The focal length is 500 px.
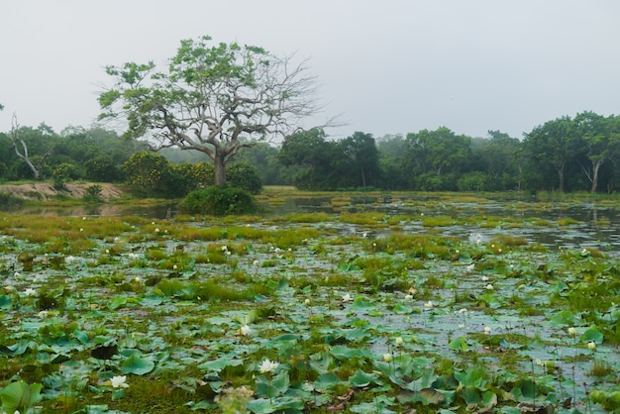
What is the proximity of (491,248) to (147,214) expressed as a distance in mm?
19343

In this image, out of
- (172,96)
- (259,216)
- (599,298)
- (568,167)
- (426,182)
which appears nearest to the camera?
(599,298)

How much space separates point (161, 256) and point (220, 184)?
19.2 metres

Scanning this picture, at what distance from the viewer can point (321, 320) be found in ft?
18.5

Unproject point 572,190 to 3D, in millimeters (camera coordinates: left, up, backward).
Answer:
(-30440, 1892, -57594)

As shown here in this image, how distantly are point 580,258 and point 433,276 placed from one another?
13.4ft

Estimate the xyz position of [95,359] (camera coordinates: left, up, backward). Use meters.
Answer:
(1.81, -1.28, -4.19)

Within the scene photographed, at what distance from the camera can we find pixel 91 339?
480cm

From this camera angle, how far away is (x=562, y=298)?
22.1ft

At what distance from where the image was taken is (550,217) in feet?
78.5

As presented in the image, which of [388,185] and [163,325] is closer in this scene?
[163,325]

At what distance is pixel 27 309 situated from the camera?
598 cm

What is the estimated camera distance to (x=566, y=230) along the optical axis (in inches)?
688

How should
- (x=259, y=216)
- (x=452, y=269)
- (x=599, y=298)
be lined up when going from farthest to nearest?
(x=259, y=216) → (x=452, y=269) → (x=599, y=298)

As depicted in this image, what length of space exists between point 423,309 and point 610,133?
2182 inches

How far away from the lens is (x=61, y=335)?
4699mm

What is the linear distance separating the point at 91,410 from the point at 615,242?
14440 millimetres

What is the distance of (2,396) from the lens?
3.04m

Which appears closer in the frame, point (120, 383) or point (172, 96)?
point (120, 383)

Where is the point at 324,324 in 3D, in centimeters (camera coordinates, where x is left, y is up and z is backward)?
(-16, -130, -552)

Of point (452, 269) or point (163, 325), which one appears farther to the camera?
point (452, 269)

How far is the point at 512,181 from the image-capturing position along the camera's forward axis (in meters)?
65.6

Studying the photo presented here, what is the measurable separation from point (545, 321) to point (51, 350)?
5158 mm
